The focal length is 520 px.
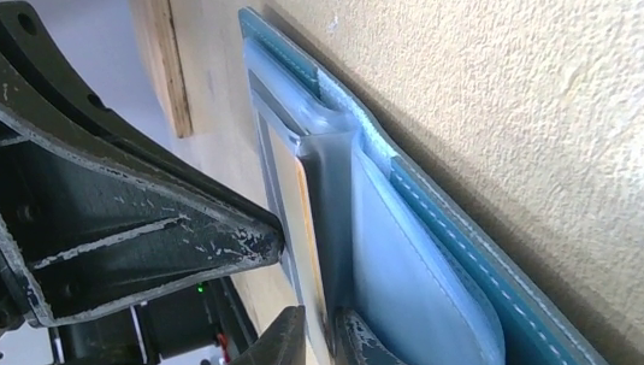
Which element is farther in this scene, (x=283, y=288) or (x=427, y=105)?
(x=283, y=288)

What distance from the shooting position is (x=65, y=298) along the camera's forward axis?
17.7cm

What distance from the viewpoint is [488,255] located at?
0.08 meters

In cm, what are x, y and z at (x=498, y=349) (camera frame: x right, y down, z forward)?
(2.8, 2.6, 8.0)

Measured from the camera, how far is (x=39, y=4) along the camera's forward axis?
1.949ft

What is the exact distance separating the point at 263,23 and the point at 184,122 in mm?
276

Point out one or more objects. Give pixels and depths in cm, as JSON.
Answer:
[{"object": "wooden board", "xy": [159, 29], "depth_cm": 38.6}]

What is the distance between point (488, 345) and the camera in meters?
0.08

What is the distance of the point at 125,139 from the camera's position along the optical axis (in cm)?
17.8

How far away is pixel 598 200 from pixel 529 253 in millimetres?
17

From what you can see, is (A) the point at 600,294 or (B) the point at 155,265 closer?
(A) the point at 600,294

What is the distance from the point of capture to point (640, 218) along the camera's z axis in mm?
60

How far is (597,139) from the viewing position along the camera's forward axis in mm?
64

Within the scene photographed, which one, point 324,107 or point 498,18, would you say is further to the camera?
point 324,107

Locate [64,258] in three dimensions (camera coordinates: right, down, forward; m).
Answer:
(-0.084, 0.025, 0.169)

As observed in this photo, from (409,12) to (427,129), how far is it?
0.02 meters

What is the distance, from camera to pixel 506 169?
0.266 feet
